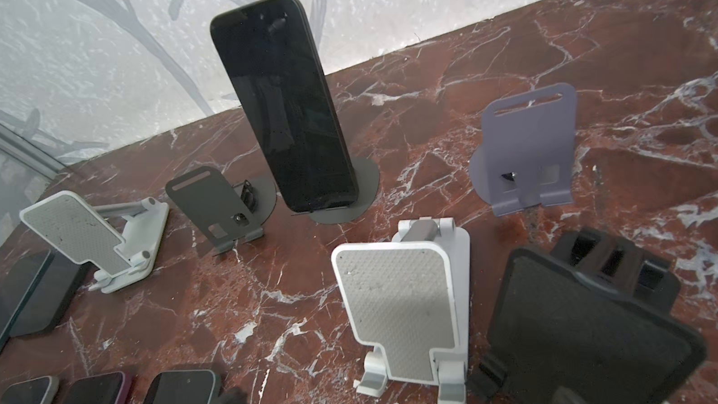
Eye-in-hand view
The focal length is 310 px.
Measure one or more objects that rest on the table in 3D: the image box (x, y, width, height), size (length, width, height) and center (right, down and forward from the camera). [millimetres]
- dark gray phone stand: [469, 83, 108, 133]; [90, 55, 85]; [112, -31, 221] mm

